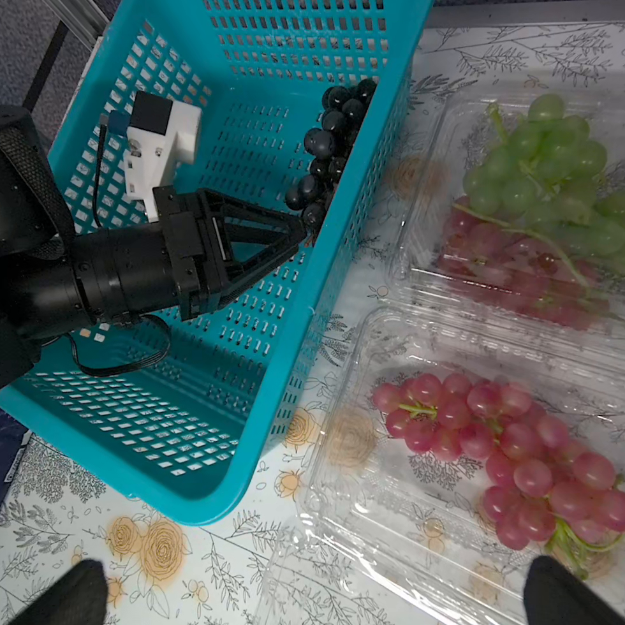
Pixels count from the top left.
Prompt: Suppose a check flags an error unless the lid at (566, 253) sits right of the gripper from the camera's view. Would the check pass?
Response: yes

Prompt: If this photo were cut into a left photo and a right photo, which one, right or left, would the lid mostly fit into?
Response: right

